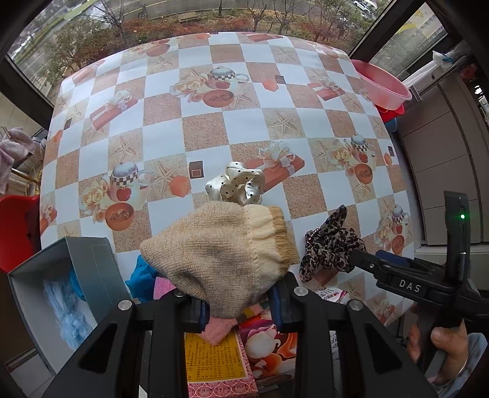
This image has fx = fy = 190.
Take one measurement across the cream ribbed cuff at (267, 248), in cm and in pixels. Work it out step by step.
Actual span ≈ 3.9 cm
Endpoints: (265, 206), (270, 286)
Apparent span = √((270 - 265)² + (286 - 206)²) = 80 px
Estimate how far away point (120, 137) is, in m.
0.24
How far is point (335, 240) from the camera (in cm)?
22.7
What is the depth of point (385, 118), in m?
0.85
